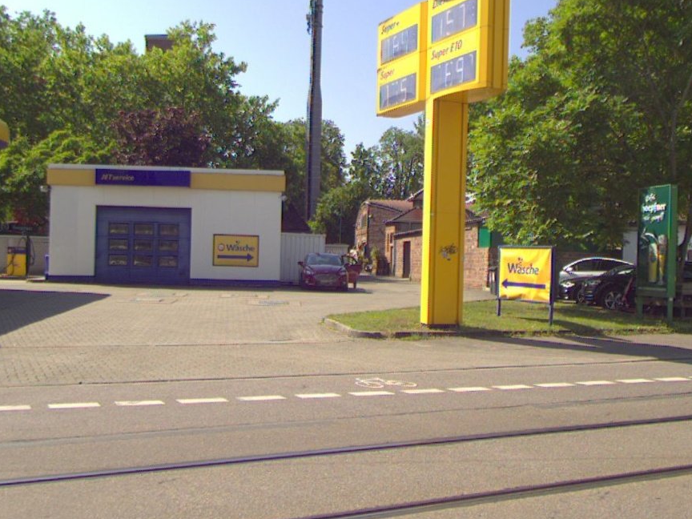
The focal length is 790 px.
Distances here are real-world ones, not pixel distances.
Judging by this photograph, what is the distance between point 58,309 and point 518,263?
10485 millimetres

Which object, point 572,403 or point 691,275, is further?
point 691,275

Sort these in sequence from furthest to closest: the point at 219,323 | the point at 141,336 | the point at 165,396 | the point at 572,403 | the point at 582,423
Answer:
the point at 219,323
the point at 141,336
the point at 572,403
the point at 165,396
the point at 582,423

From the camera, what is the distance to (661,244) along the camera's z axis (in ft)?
64.1

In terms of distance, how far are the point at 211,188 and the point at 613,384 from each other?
2309 cm

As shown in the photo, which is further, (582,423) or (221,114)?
(221,114)

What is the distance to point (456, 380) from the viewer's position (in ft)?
34.1

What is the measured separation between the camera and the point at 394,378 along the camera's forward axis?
10333mm

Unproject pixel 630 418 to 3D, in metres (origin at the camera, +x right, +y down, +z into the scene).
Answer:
(2.82, 1.53, 8.13)

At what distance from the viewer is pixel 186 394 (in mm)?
8438

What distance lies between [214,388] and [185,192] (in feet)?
74.8

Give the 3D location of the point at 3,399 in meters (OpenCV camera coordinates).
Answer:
(-3.49, 1.36, 7.76)

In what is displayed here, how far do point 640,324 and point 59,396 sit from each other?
14.3 metres

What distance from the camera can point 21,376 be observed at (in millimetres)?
9545

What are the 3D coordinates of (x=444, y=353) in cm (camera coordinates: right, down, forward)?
(160, 150, 1323)

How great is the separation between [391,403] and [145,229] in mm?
24293

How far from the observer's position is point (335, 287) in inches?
1155

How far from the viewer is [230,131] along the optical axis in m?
56.0

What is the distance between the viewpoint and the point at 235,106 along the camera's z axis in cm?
5401

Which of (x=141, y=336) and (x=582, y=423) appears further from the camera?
(x=141, y=336)

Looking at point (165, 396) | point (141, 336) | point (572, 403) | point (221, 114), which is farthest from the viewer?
point (221, 114)

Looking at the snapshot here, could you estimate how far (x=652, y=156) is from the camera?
2184 cm

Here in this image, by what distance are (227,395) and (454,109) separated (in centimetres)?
994
